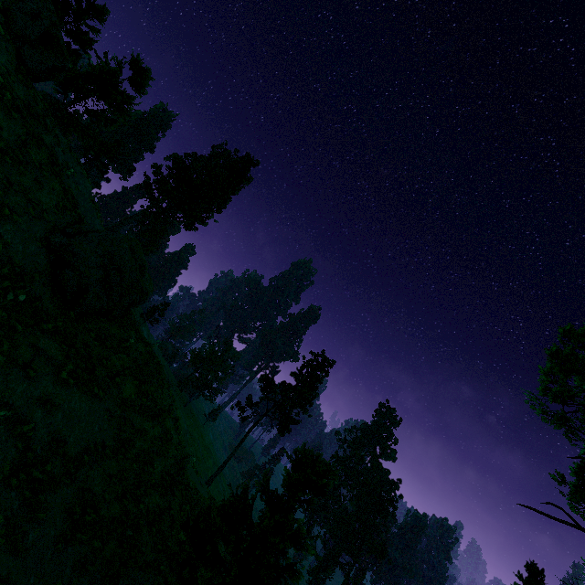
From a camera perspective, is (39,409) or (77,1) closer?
(39,409)

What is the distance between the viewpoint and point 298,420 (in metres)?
41.3

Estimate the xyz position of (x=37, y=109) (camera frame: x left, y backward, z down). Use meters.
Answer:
(11.33, -13.02, -8.16)

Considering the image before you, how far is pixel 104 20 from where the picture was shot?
16609 mm

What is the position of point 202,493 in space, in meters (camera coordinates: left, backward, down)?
(8.33, -27.06, 18.56)

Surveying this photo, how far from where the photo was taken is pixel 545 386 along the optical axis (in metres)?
18.8

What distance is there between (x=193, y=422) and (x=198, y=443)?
7.41 m

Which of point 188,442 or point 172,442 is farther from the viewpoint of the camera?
point 188,442

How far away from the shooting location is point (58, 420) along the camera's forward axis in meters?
9.61

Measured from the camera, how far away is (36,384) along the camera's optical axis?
918cm

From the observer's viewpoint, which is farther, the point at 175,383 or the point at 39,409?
the point at 175,383

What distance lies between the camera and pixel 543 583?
29.1 meters

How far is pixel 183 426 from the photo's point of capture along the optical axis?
4191 centimetres

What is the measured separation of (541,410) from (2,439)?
86.5ft

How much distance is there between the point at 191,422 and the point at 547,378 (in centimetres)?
4611

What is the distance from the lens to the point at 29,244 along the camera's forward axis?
10.7 metres

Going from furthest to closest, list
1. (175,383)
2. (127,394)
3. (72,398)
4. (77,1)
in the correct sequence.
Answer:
(175,383) > (77,1) > (127,394) > (72,398)

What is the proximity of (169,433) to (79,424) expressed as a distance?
20.5 feet

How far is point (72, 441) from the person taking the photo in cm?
1008

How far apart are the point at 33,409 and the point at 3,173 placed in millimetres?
7944

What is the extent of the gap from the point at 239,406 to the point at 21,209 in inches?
1493

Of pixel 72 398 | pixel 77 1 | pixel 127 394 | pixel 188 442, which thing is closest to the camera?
pixel 72 398

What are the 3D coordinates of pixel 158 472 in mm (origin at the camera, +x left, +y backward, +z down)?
(6517, -14234, 8741)
